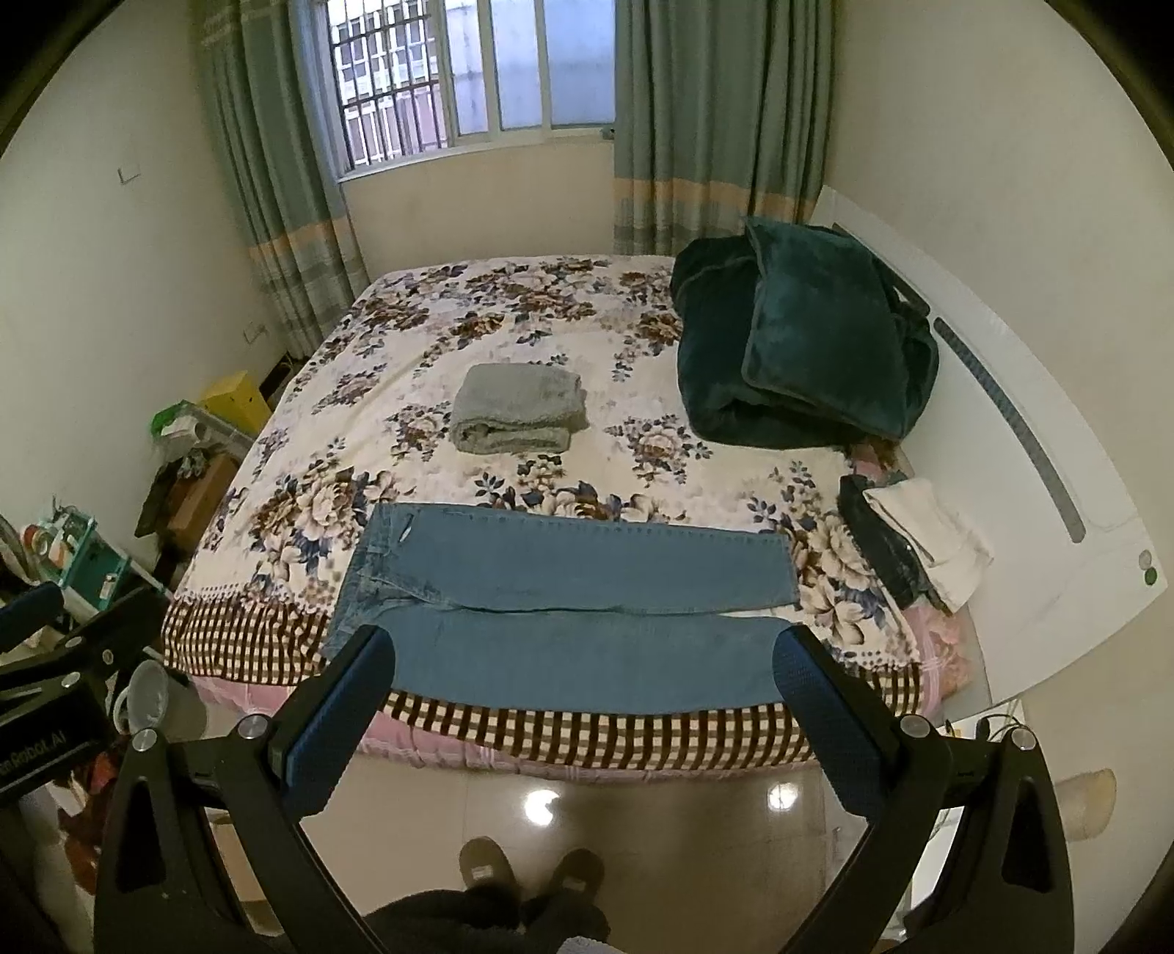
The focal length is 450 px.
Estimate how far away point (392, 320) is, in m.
1.450
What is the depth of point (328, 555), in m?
0.854
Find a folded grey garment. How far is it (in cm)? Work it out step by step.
Location: (517, 418)
Opposite edges: (452, 409), (584, 407)
Size in the image = √((584 - 452)² + (409 - 407)²) = 132 px
Real size ≈ 30.9 cm
Distance = focal length × real size / size in the image = 450 × 30.9 / 132 = 105.3 cm
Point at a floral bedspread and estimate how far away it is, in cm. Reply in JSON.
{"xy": [439, 352], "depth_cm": 128.6}
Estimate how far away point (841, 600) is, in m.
0.762
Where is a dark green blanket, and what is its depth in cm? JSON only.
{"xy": [799, 352], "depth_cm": 82.4}
